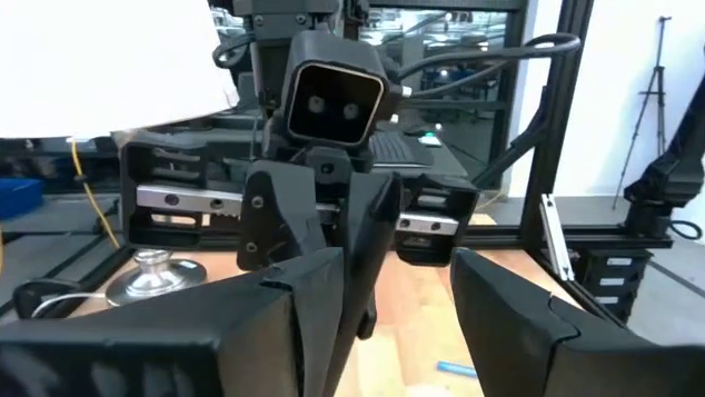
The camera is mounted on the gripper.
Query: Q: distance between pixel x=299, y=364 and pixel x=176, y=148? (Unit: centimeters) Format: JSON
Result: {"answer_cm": 13.3}
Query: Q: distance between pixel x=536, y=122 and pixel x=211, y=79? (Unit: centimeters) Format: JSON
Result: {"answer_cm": 50.6}
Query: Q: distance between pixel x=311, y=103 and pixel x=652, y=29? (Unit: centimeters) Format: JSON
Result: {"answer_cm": 361.0}
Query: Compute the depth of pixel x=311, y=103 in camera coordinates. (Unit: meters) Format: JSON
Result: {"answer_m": 0.188}
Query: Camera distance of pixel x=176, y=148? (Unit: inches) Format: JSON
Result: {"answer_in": 6.3}
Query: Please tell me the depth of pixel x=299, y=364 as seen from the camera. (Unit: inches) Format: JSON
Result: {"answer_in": 2.3}
